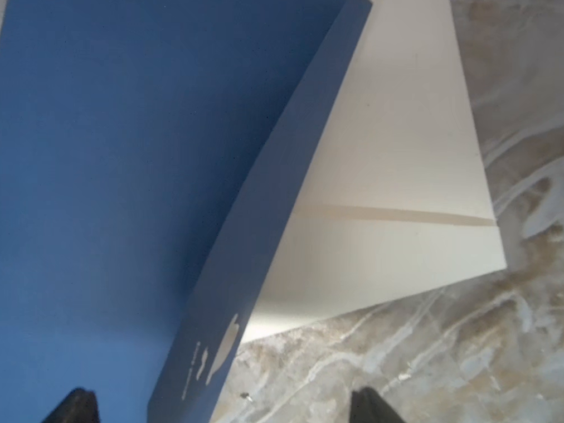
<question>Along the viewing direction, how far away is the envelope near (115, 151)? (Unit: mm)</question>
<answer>123 millimeters</answer>
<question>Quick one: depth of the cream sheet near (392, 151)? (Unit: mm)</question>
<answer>144 millimeters</answer>
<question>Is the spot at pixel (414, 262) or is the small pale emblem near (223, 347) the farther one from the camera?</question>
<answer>the spot at pixel (414, 262)</answer>
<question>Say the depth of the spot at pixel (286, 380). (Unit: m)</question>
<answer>0.15 meters</answer>
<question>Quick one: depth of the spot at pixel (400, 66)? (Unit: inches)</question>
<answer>5 inches</answer>
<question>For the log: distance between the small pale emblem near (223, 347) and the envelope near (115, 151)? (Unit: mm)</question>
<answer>72 millimeters</answer>
